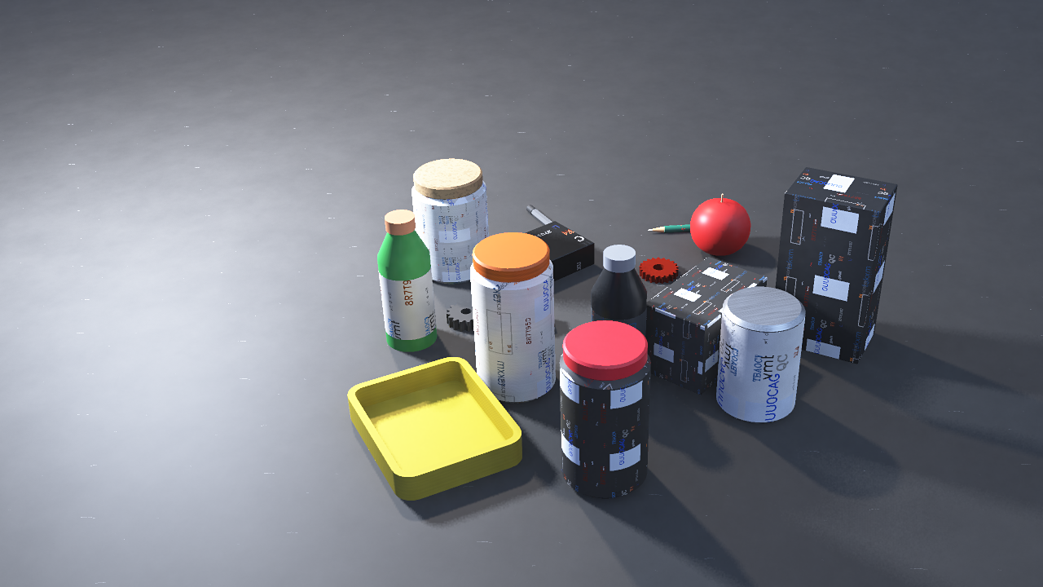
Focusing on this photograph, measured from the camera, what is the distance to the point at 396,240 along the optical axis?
1120 mm

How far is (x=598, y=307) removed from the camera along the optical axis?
106.3cm

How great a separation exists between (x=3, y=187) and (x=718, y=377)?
3.406 ft

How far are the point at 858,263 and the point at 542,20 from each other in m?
1.14

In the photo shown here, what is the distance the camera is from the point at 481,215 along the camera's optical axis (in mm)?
1260

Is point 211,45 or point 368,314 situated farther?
point 211,45

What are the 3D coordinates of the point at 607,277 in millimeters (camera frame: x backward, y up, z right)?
(-1054, 15, 80)

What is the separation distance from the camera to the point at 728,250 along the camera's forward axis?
129.8 cm

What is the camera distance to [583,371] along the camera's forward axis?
90.8cm

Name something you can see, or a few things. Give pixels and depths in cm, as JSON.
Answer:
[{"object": "jar", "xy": [605, 408], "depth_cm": 91.7}, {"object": "gear", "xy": [658, 270], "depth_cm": 128.3}]

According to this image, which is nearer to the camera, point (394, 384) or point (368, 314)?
point (394, 384)

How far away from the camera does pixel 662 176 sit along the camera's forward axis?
1.51 meters

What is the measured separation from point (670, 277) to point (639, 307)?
226 mm

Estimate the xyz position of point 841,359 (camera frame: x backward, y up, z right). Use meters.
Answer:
(-1.138, -0.067, 0.322)

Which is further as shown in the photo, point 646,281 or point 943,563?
point 646,281

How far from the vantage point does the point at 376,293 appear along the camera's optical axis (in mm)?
1278

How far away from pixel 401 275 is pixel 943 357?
550 millimetres

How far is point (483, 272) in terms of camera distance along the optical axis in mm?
1026
